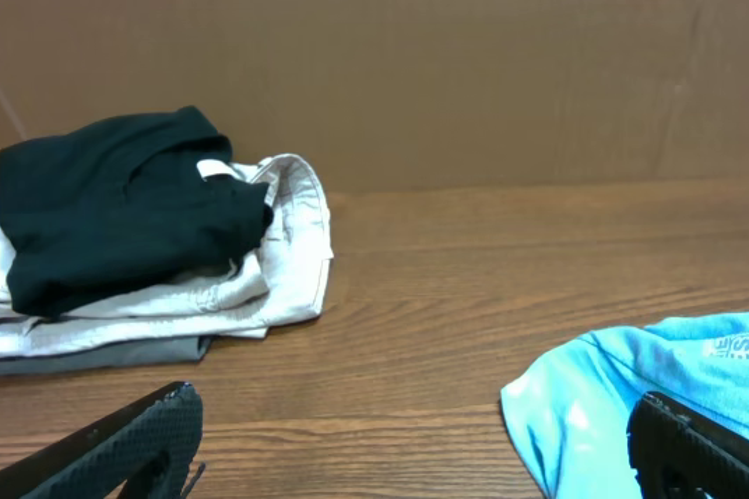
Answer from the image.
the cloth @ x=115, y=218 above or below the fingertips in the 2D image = above
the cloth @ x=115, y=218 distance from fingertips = 35.1 cm
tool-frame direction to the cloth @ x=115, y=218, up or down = down
